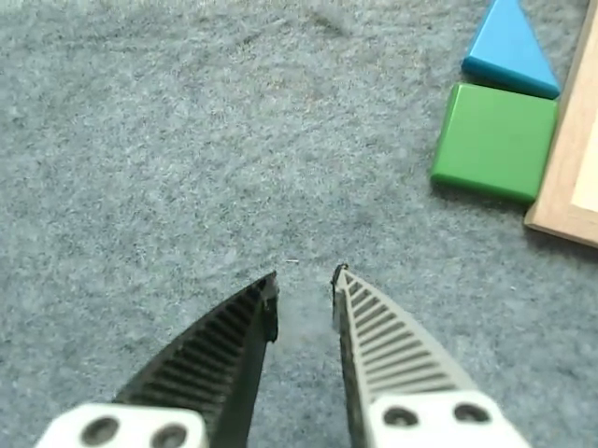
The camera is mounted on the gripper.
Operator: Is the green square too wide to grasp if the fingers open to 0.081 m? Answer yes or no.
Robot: No
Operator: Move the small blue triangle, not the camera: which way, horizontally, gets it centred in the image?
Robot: Left
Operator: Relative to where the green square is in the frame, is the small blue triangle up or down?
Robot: Up
